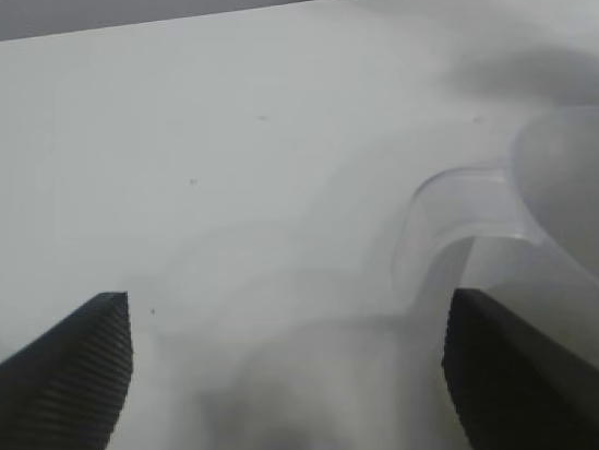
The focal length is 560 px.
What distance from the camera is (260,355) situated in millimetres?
167

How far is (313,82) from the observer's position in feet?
0.952

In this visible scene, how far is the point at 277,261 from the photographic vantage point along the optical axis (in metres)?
0.195

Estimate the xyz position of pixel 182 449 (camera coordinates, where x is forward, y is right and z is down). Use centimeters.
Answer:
(14.5, -2.9, 5.6)

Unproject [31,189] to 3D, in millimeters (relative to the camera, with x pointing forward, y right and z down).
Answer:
(212, -101, -13)

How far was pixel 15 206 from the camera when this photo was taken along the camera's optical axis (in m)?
0.205

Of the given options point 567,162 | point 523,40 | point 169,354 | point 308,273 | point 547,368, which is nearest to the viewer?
point 547,368

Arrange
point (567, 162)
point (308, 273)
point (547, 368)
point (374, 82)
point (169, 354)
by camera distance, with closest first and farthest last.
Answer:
point (547, 368)
point (169, 354)
point (308, 273)
point (567, 162)
point (374, 82)

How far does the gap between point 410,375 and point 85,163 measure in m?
0.149

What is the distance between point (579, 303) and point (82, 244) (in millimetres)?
169

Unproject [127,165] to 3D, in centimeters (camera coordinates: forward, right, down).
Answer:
(22.8, -7.0, -2.4)

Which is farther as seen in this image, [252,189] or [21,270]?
[252,189]

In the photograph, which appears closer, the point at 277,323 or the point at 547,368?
the point at 547,368

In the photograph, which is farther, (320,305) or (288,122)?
(288,122)

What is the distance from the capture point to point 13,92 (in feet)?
0.853

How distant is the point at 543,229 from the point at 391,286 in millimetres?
71

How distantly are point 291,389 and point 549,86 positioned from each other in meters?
0.233

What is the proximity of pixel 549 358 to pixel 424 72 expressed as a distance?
243 millimetres

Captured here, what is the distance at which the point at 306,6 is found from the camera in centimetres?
36.3

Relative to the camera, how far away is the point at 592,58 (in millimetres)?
336

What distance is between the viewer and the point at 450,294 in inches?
7.50

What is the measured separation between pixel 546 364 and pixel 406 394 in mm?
77

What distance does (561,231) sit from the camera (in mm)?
218
